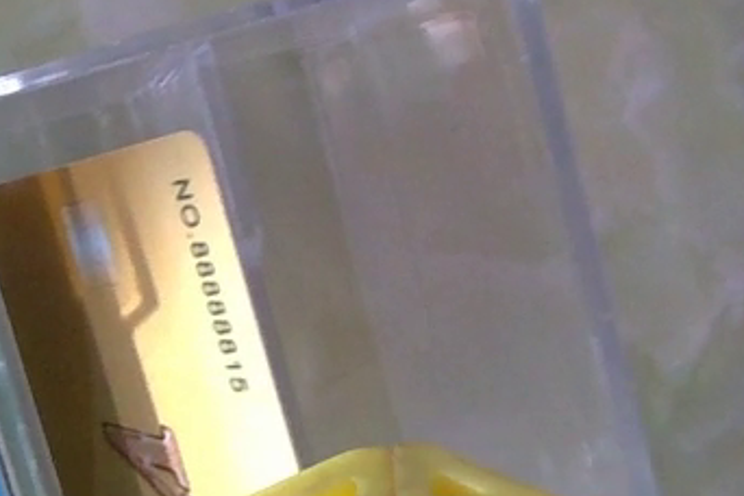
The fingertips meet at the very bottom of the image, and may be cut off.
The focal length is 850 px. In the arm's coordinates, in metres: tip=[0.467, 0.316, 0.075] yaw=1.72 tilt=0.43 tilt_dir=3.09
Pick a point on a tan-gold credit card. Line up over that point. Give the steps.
Tan-gold credit card: pixel (114, 251)
Where the gripper would land: (362, 362)
Error right in the picture ~ -0.031 m
Error up in the picture ~ 0.027 m
Picture right, in the arm's axes = (cos(yaw), sin(yaw)) = (cos(1.72), sin(1.72)) = (-0.149, 0.989)
Picture up, in the arm's axes = (-sin(yaw), cos(yaw)) = (-0.989, -0.149)
Move = error right * picture right + error up * picture up = -0.031 * (-0.149, 0.989) + 0.027 * (-0.989, -0.149) = (-0.022, -0.035) m
Goal = tip + move = (0.467, 0.316) + (-0.022, -0.035) = (0.445, 0.281) m
Length of the move = sqrt((-0.022)**2 + (-0.035)**2) = 0.041 m
Lined up to begin with (within 0.02 m)? 0.041 >= 0.02, so no
